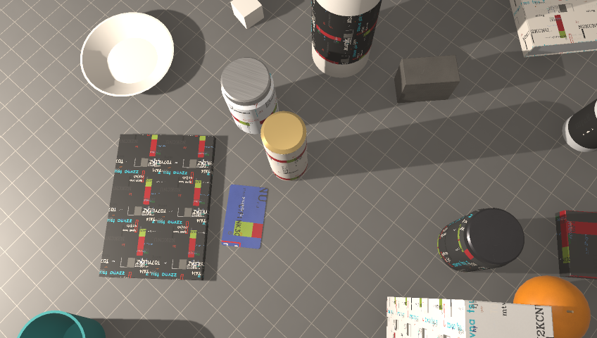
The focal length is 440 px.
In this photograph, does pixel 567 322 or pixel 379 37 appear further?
pixel 379 37

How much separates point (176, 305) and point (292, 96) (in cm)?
33.6

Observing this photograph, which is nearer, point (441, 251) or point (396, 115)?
point (441, 251)

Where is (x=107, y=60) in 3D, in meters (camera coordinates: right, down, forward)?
(-0.296, -0.167, 0.689)

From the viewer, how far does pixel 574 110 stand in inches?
25.45

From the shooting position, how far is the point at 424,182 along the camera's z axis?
62.5 cm

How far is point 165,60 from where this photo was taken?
0.673 meters

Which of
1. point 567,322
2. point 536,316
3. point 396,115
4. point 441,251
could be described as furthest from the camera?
point 396,115

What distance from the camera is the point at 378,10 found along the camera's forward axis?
548mm

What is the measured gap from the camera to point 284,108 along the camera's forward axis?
2.173 feet

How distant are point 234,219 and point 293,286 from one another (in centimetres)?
12.3

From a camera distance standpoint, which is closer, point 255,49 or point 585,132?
point 585,132

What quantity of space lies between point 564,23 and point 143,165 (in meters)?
0.645

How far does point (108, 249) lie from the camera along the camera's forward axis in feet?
1.979

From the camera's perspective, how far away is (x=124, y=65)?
686mm

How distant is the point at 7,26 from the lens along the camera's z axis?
0.716 meters

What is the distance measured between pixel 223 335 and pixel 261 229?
145 millimetres

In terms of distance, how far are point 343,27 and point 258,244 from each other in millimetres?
305

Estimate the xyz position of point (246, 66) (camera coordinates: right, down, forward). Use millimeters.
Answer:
(-65, -128, 557)

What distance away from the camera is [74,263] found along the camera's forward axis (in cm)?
61.0

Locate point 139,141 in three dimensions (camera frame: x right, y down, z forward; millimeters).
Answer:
(-231, -39, 644)

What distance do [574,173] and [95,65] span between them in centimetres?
71.6

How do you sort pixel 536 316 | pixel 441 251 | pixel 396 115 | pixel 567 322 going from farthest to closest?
1. pixel 396 115
2. pixel 441 251
3. pixel 567 322
4. pixel 536 316
